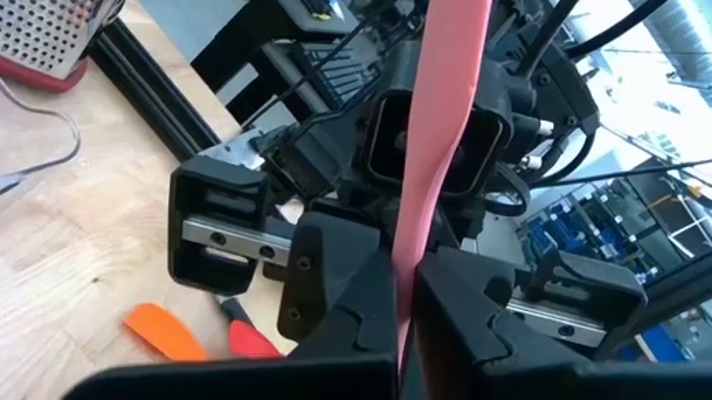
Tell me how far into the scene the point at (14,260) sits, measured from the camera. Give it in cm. 31.1
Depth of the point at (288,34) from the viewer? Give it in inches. 32.5
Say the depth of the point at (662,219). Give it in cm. 390.1
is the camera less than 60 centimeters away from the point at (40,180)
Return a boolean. true
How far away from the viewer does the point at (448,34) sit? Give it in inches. 3.2
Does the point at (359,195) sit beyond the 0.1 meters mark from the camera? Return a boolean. true
